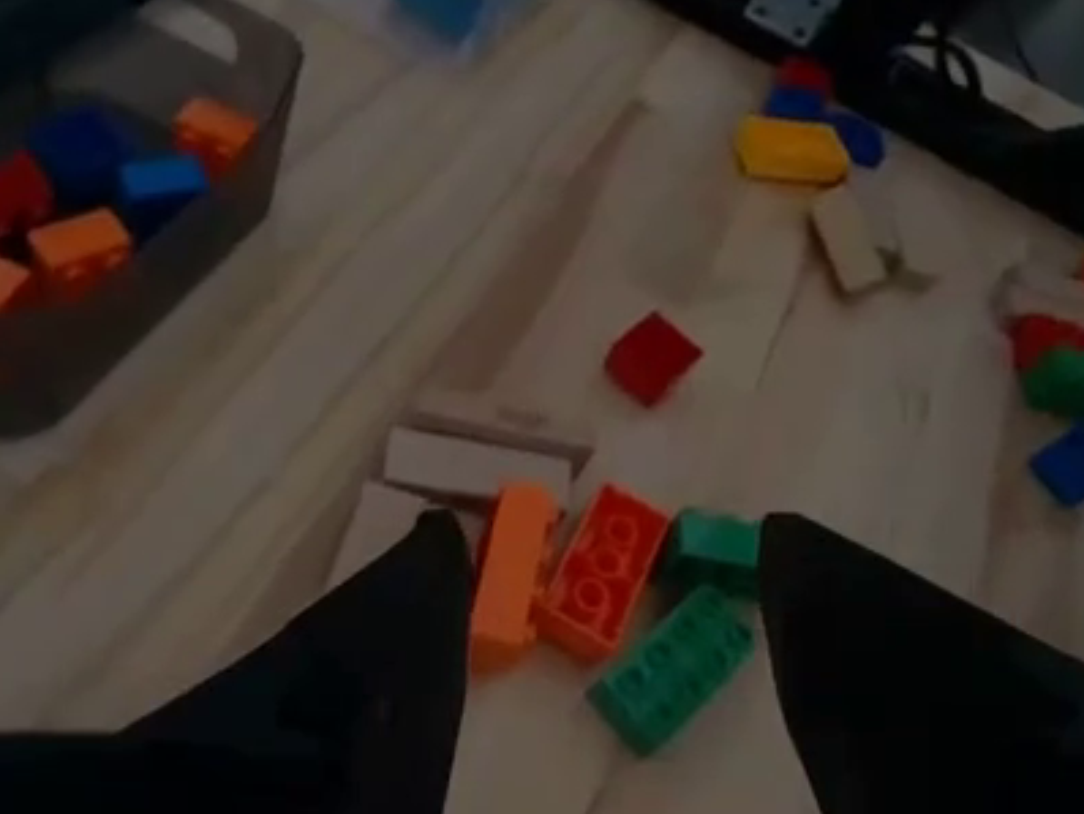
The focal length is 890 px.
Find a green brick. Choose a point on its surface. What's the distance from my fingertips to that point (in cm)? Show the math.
Where the fingertips would meet: at (624, 562), depth ≈ 11.0 cm
Green brick: at (665, 676), depth ≈ 32.4 cm
Forward = object depth - fingertip depth = 32.4 - 11.0 = 21.4 cm
Right of the fingertips ≈ 3.5 cm
Down from the fingertips ≈ 8.0 cm
Total distance = √(forward² + right² + down²) = √(21.4² + 3.5² + 8.0²) = 23.1 cm
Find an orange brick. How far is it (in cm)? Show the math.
Position in the image: (521, 526)
Edge pixels: (490, 671), (528, 481)
Apparent size = √((528 - 490)² + (671 - 481)²) = 194 px
Physical size ≈ 7.1 cm
Depth = focal length · physical size / apparent size = 890 · 7.1 / 194 = 32.6 cm
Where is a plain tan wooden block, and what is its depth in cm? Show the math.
Position in the image: (442, 466)
Edge pixels: (384, 455), (566, 489)
Apparent size = √((566 - 384)² + (489 - 455)²) = 185 px
Physical size ≈ 7.4 cm
Depth = focal length · physical size / apparent size = 890 · 7.4 / 185 = 35.6 cm
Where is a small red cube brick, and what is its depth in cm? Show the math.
Position in the image: (655, 355)
Edge pixels: (622, 388), (675, 330)
Apparent size = √((675 - 622)² + (388 - 330)²) = 79 px
Physical size ≈ 3.7 cm
Depth = focal length · physical size / apparent size = 890 · 3.7 / 79 = 41.7 cm
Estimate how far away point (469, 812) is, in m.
0.30
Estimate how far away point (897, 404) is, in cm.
46.9
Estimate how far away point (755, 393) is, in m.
0.44
